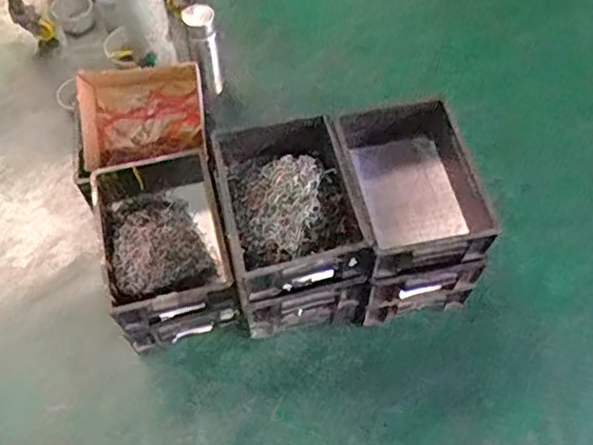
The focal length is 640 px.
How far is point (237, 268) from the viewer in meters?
1.20

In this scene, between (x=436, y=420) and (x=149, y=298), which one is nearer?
(x=149, y=298)

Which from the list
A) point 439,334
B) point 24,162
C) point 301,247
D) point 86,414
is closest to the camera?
point 301,247

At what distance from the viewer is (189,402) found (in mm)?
1327

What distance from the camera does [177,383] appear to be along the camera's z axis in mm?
1350

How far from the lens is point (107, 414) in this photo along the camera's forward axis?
1327 mm

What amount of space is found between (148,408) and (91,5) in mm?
1149

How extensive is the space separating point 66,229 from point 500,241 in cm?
104.0

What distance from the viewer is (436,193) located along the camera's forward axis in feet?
4.29

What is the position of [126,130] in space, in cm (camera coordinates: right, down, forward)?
(-41.2, -22.3, 154.5)

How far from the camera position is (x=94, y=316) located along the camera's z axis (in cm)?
142.1

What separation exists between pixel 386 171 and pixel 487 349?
1.619 ft

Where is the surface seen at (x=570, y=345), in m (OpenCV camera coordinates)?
(0.642, 0.288, 1.489)

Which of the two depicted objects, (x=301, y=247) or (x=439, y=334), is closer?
(x=301, y=247)

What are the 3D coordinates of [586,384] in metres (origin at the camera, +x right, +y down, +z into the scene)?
(0.657, 0.367, 1.441)

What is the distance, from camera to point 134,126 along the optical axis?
1.55m

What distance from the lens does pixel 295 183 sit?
119.8 centimetres

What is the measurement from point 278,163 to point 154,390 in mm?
552

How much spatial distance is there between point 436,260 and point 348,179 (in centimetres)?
22.7

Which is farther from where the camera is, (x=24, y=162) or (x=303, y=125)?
(x=24, y=162)

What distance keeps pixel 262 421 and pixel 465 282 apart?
51.3 centimetres

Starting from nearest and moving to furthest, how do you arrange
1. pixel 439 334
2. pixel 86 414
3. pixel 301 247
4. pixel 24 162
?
1. pixel 301 247
2. pixel 86 414
3. pixel 439 334
4. pixel 24 162

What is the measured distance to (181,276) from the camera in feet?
4.18
